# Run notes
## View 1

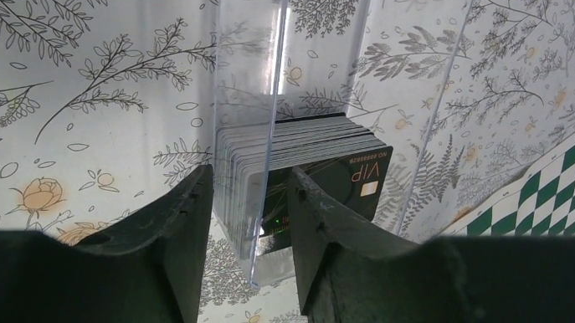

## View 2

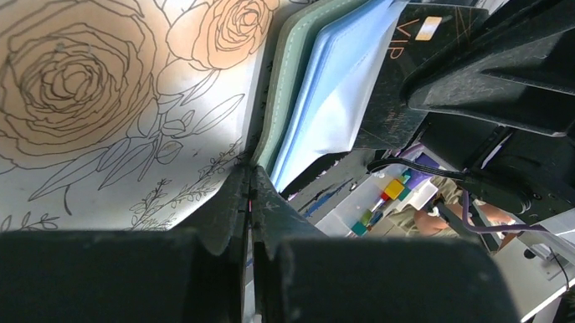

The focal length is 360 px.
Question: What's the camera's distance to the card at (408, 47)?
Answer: Roughly 161 mm.

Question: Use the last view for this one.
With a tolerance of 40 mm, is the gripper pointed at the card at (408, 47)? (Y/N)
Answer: N.

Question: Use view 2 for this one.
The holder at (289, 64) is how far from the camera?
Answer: Roughly 112 mm.

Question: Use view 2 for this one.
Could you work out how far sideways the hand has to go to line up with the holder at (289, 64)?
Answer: Right 13 mm.

